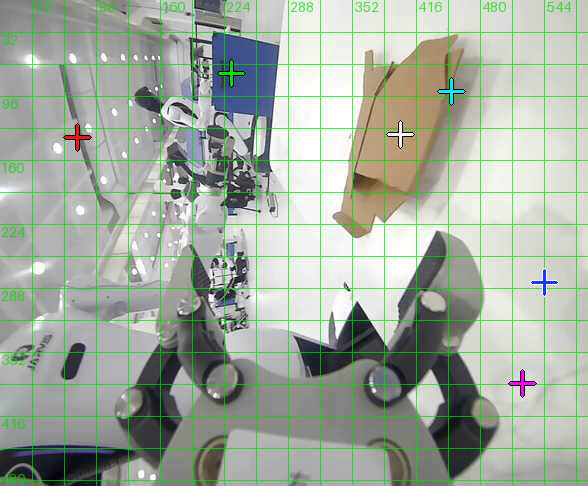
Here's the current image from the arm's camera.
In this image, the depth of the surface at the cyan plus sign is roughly 195 millimetres.
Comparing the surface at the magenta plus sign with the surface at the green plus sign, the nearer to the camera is the surface at the magenta plus sign.
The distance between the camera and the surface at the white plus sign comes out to 215 millimetres.
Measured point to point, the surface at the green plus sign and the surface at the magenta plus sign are 1630 millimetres apart.
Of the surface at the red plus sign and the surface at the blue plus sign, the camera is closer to the surface at the blue plus sign.
